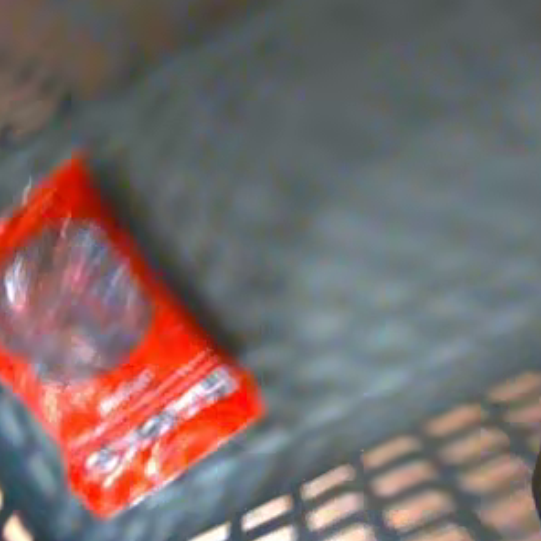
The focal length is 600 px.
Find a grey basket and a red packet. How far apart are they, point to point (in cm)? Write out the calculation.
Grey basket: at (448, 200), depth ≈ 30.4 cm
Red packet: at (86, 359), depth ≈ 30.6 cm
Gap in the image plane ≈ 20.3 cm
Depth gap = 30.6 − 30.4 = 0.2 cm
Straight-line distance = √(gap in the image plane² + depth gap²) = √(20.3² + 0.2²) = 20.3 cm
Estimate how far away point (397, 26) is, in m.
0.288
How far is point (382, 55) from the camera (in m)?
0.292
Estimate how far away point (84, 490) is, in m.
0.315
